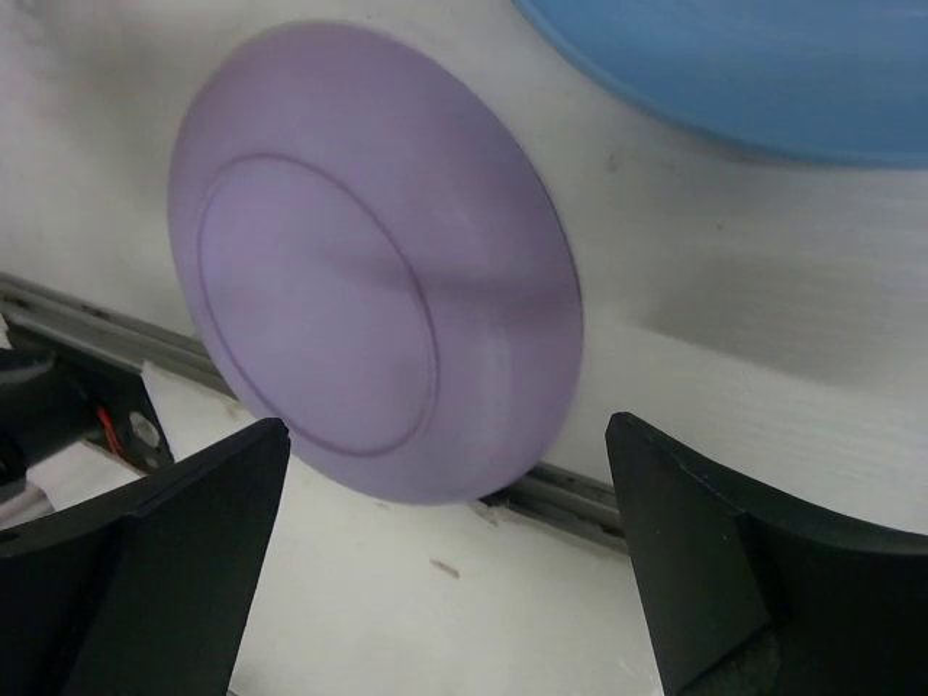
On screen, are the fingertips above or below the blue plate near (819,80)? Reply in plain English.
The fingertips appear below the blue plate near (819,80) in the camera image.
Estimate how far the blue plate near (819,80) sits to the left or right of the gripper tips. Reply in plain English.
The lateral move that lines the hand up with the blue plate is 7.6 cm to the right.
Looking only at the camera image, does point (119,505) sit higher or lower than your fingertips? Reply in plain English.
In the camera image, point (119,505) appears lower than the fingertips.
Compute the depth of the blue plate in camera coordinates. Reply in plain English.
The blue plate lies at roughly 11.4 cm from the camera.
